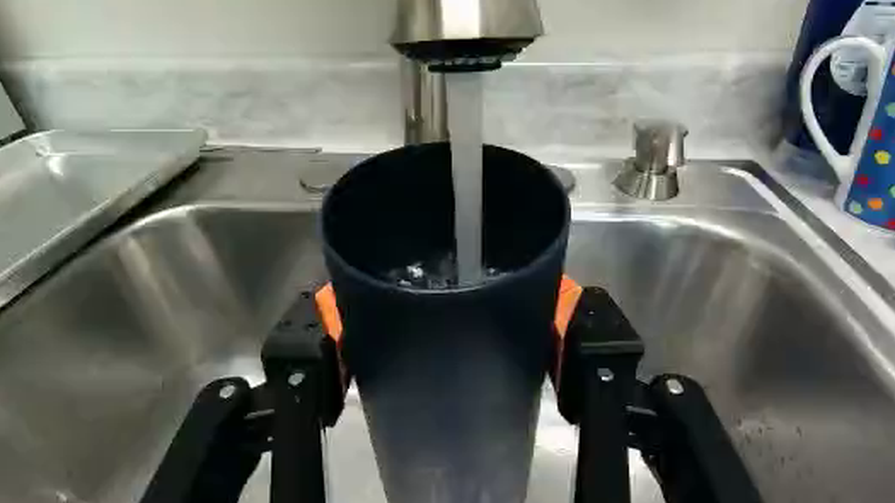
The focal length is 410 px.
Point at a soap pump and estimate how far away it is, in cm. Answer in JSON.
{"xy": [657, 159], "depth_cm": 34.5}
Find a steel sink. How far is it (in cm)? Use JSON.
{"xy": [740, 374], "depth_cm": 31.3}
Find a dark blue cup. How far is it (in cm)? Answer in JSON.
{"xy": [454, 374], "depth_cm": 10.8}
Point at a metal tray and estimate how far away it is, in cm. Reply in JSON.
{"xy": [57, 202], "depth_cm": 38.6}
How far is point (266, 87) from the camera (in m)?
0.448
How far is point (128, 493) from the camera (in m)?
0.337
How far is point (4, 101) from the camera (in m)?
0.438
